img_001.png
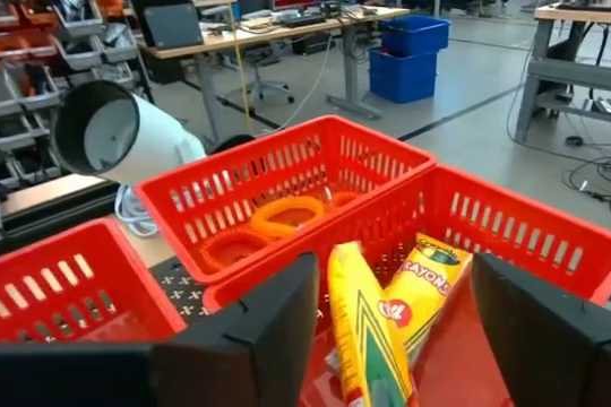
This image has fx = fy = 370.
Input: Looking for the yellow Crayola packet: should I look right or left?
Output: Right.
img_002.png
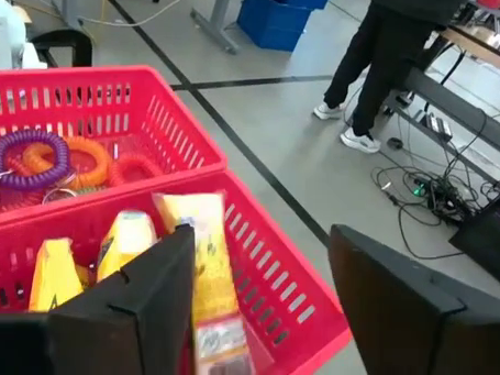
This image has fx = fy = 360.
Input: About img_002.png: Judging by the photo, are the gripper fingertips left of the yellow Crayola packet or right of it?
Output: Right.
